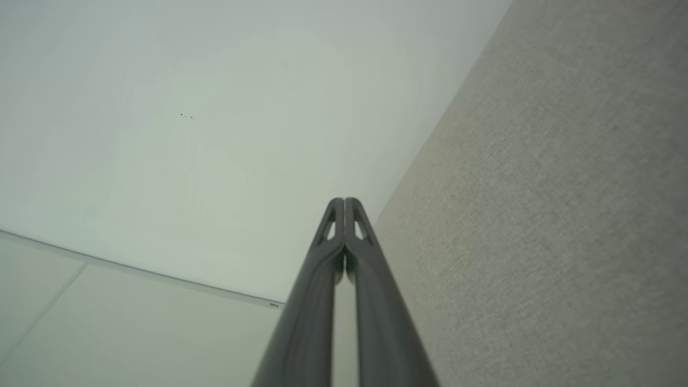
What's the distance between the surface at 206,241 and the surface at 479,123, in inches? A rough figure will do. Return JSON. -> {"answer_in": 38}
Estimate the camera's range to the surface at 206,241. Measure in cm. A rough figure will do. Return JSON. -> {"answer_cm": 95}
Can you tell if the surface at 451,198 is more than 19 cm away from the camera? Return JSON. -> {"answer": true}
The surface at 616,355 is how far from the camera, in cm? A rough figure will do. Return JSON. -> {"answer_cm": 12}
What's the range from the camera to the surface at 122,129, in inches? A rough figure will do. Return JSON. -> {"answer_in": 28}
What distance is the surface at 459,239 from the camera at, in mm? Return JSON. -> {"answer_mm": 254}
